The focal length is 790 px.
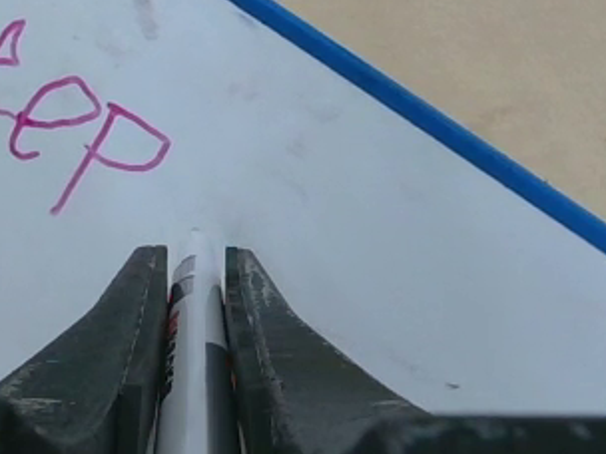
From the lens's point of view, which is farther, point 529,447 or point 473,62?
point 473,62

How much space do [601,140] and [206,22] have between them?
0.746 feet

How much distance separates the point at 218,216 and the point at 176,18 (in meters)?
0.058

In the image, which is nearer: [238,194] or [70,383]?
[70,383]

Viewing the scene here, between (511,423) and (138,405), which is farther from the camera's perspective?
(138,405)

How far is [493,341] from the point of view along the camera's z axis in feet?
0.723

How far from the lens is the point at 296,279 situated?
0.228 m

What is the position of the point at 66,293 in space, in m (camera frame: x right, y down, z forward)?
(-0.076, 0.022, 0.248)

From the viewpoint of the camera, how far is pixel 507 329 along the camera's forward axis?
0.717 feet

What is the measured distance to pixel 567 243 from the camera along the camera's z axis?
20.9 centimetres

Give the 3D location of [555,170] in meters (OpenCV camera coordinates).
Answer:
(0.111, -0.026, 0.364)

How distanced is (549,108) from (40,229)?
239 mm

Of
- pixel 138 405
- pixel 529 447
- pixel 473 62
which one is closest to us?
pixel 529 447

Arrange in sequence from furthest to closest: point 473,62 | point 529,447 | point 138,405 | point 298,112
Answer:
1. point 473,62
2. point 298,112
3. point 138,405
4. point 529,447

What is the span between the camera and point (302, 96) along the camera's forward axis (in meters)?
0.211

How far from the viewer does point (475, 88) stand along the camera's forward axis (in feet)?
1.203

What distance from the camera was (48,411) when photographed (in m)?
0.077

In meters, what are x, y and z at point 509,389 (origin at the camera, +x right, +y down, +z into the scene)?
(0.055, 0.043, 0.223)

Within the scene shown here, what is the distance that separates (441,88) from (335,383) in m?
0.290

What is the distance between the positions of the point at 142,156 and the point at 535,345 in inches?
4.72

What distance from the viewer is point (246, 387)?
3.64 inches

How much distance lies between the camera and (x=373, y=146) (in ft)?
0.692

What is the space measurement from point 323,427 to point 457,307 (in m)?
0.149
